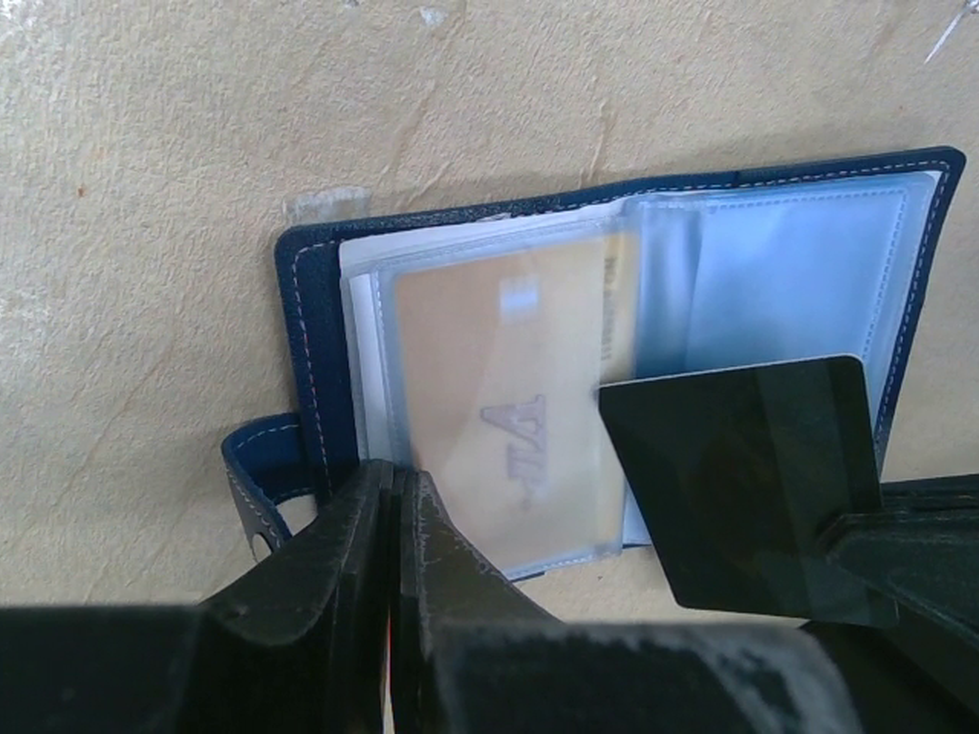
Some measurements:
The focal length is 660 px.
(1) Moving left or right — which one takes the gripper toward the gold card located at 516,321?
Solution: Right.
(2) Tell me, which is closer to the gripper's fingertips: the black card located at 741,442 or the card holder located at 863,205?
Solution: The black card.
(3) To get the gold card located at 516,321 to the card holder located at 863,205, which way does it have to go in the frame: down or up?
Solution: Up.
